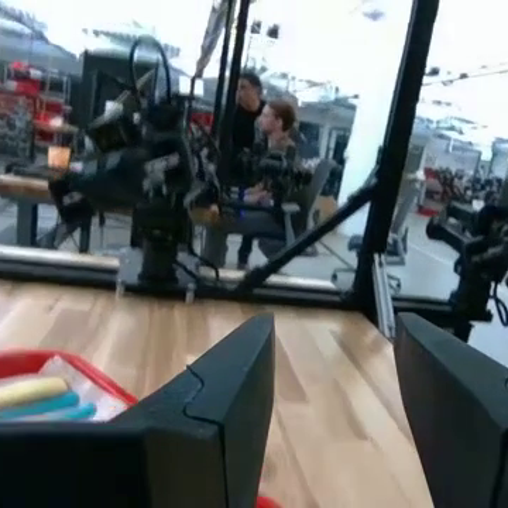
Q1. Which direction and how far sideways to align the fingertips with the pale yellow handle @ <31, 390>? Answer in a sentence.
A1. Seen from the wrist camera, the pale yellow handle @ <31, 390> is offset from the fingertips by 25 centimetres to the left.

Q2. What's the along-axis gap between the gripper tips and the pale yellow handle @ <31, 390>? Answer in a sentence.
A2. The approach-axis offset between the TCP and the pale yellow handle @ <31, 390> is 25 centimetres.

